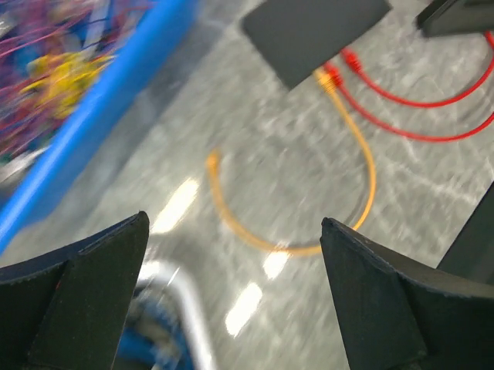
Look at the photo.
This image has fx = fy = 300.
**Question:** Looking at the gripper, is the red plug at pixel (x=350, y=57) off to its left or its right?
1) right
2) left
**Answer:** 1

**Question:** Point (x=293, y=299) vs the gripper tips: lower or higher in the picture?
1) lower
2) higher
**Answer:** 1

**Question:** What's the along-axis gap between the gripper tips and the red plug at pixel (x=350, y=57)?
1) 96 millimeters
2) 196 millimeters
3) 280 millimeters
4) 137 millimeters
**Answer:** 3

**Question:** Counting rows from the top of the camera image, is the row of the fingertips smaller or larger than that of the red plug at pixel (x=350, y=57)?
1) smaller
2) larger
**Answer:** 2

